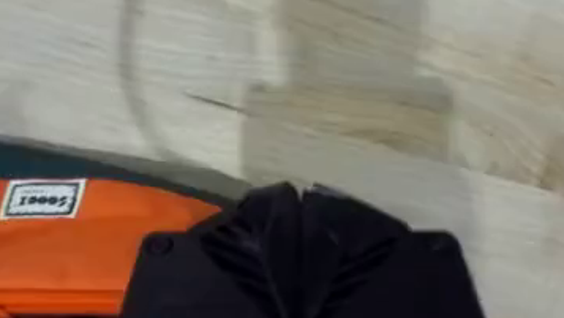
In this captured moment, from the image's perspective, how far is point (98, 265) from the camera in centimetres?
23.9

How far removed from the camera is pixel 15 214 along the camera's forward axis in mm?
269

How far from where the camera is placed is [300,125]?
0.305 m

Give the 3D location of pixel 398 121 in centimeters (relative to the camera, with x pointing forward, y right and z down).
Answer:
(30.5, 6.2, -2.0)

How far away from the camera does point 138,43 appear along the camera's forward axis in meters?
0.290

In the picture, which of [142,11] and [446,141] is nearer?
[142,11]

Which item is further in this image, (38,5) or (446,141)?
(446,141)

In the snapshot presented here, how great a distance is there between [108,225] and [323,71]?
0.129 m

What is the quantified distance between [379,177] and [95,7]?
0.170 meters

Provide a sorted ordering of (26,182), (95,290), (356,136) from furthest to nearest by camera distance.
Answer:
(356,136) → (26,182) → (95,290)

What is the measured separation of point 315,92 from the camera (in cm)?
30.0

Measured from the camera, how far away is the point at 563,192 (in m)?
0.320

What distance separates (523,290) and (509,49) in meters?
0.144

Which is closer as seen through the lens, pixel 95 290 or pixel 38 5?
pixel 95 290

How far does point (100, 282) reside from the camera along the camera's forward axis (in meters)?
0.231

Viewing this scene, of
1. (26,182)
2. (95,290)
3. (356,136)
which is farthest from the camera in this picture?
(356,136)

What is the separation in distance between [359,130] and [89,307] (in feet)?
0.521

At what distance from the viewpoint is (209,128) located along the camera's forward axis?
305mm

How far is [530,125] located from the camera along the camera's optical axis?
307mm

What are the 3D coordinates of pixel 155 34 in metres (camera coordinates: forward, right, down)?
(0.289, -0.063, -0.062)

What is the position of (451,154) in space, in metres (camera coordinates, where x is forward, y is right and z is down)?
(0.312, 0.092, -0.003)
